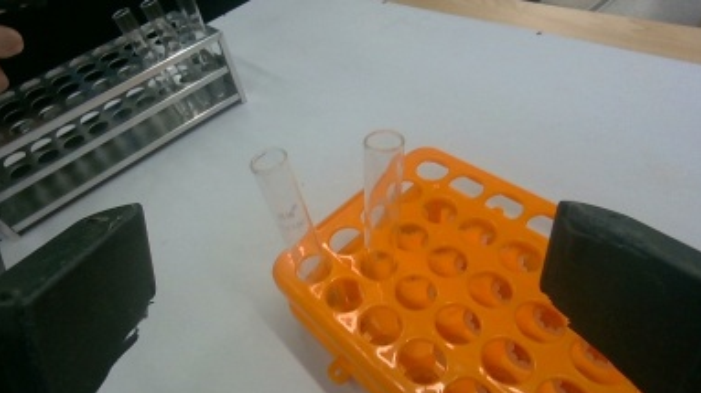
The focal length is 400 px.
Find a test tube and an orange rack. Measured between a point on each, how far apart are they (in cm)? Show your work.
Test tube: pixel (271, 167), depth ≈ 15.4 cm
Orange rack: pixel (438, 324), depth ≈ 16.8 cm
Gap in the image plane ≈ 9.4 cm
Depth gap = 16.8 - 15.4 = 1.4 cm
Total distance = √(gap in the image plane² + depth gap²) = √(9.4² + 1.4²) = 9.5 cm
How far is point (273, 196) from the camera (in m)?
0.16
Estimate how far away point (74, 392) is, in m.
0.06
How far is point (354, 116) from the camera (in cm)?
35.5
